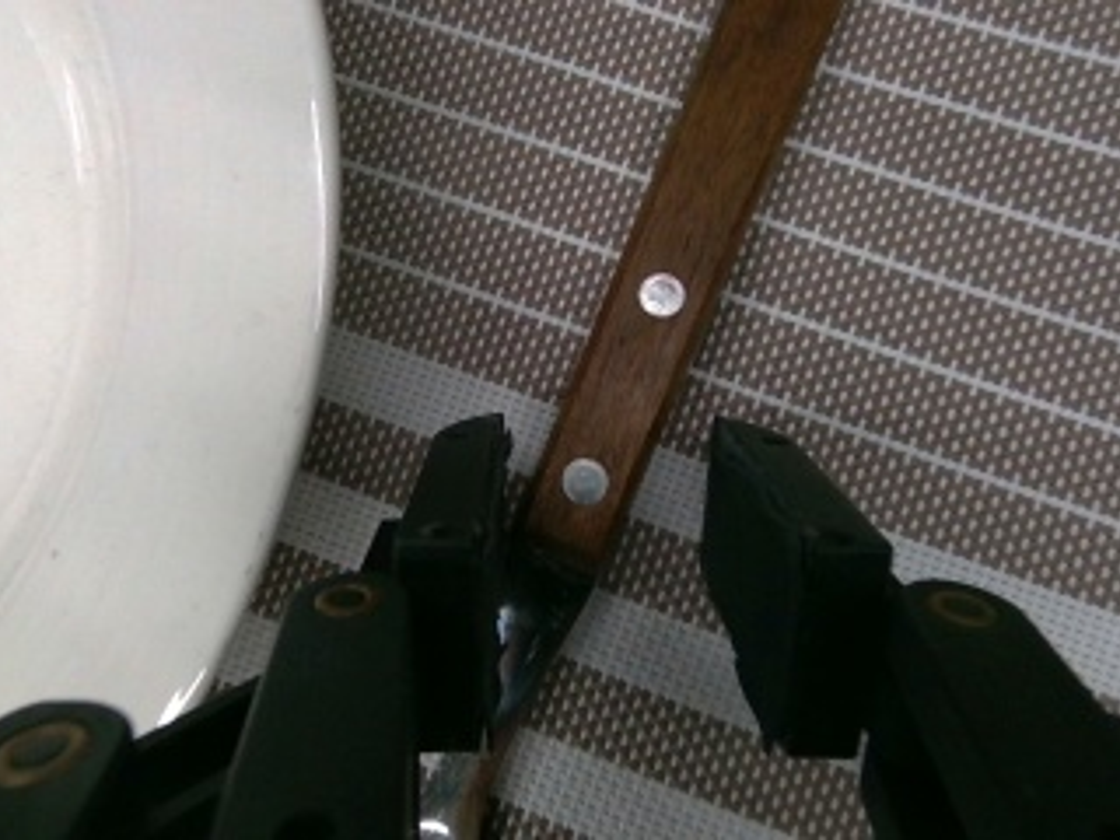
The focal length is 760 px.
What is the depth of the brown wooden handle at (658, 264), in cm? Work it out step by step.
Actual span ≈ 1.2 cm
Edge pixels: (625, 250), (719, 289)
Span in pixels = √((719 - 625)² + (289 - 250)²) = 102 px
Distance = focal length · actual span / span in pixels = 760 · 1.2 / 102 = 8.9 cm
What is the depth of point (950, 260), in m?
0.11
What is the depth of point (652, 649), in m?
0.11
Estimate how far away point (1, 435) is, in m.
0.11
